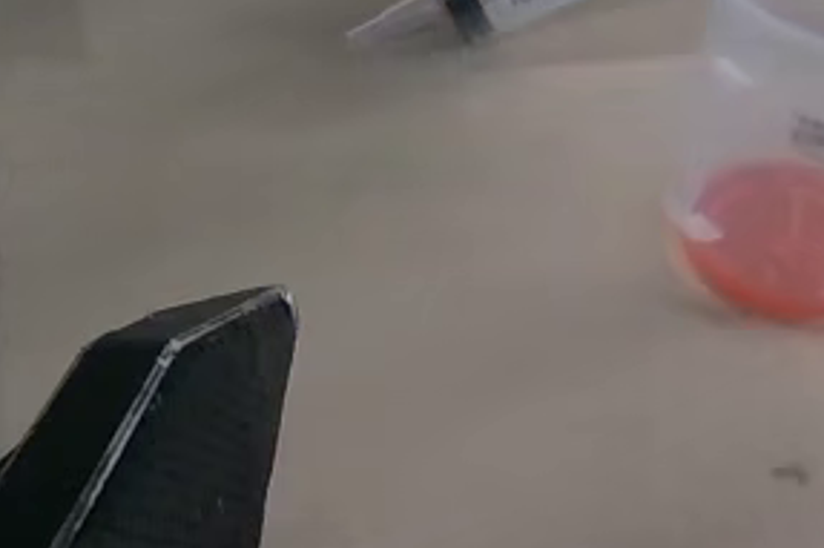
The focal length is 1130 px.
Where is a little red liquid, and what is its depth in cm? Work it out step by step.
Location: (796, 233)
Opposite edges: (773, 319), (812, 164)
Span in the image = √((812 − 773)² + (319 − 164)²) = 160 px
Actual span ≈ 4.1 cm
Distance = focal length × actual span ÷ span in the image = 1130 × 4.1 ÷ 160 = 29.0 cm
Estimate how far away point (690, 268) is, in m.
0.303
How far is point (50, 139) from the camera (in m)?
0.326
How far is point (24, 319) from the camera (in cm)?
27.7
